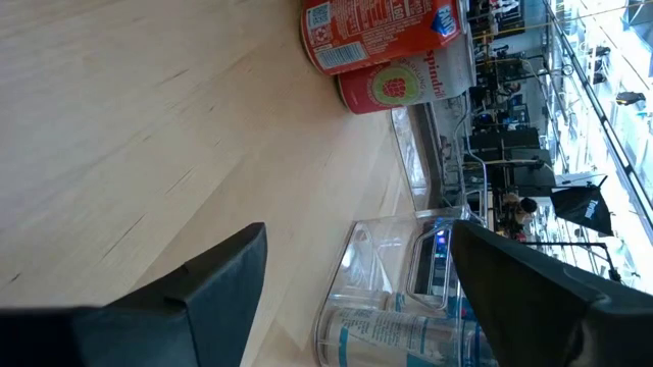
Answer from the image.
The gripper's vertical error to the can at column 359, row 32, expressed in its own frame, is 7.3 cm up.
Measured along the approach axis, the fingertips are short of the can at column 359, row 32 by 17.6 cm.
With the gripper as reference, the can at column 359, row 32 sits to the right.
